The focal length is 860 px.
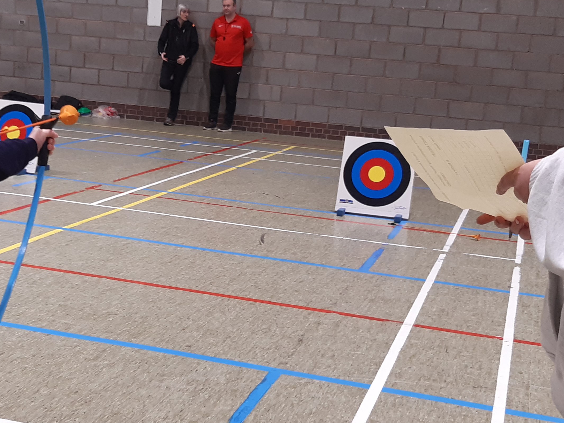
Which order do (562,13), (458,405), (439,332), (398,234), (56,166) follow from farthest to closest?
1. (562,13)
2. (56,166)
3. (398,234)
4. (439,332)
5. (458,405)

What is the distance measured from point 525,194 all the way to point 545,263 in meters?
0.18

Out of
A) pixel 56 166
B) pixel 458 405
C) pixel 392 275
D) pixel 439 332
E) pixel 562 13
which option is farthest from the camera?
pixel 562 13

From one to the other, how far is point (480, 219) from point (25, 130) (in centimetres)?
90

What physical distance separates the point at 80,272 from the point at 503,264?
219 cm

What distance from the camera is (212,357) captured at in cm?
283

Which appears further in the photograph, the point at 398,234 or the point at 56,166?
the point at 56,166

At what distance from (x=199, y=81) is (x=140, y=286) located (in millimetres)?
6701

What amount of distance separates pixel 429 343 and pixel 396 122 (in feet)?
21.9

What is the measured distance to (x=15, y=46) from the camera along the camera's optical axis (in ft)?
33.3

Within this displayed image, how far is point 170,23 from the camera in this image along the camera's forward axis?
9.52 m

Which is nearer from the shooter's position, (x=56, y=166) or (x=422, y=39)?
(x=56, y=166)

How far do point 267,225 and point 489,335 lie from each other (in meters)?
1.90

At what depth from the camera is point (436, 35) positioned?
9357 millimetres

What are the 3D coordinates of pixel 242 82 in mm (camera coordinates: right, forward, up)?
(-455, 9859, 1486)

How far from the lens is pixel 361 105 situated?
965 centimetres

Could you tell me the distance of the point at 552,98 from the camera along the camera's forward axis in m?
9.20

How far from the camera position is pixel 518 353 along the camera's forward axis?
10.4ft

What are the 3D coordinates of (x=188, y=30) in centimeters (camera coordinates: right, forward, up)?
(-105, 954, 202)

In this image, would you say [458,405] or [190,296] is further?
[190,296]

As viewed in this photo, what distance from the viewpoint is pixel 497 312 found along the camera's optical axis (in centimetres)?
365

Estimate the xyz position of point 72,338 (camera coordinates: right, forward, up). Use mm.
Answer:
(-714, 2881, -432)

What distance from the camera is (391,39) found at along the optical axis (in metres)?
9.44
